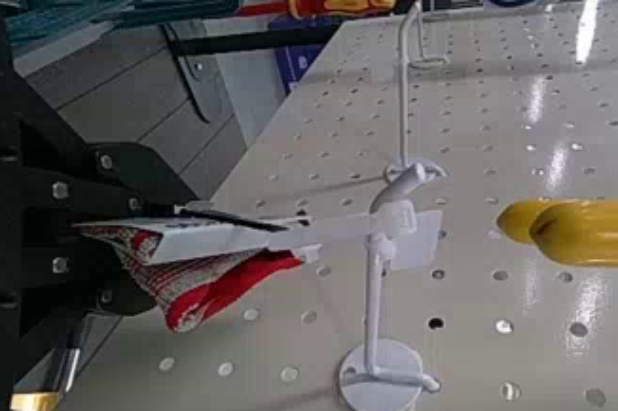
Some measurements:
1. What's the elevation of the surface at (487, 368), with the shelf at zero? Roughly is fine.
About 0 centimetres.
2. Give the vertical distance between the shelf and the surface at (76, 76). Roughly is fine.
About 2 centimetres.
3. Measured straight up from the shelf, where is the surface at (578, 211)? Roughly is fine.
About 10 centimetres.
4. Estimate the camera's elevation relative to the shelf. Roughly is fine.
About 15 centimetres.
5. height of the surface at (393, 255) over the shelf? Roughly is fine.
About 7 centimetres.
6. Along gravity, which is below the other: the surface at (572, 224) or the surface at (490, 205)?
The surface at (490, 205).
